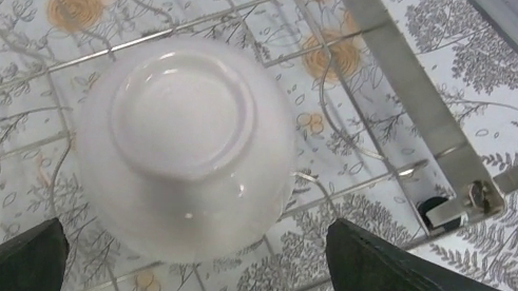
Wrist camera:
For a two-finger grasp, how wide is the white bowl at pixel x=185, y=141? about 9.6 centimeters
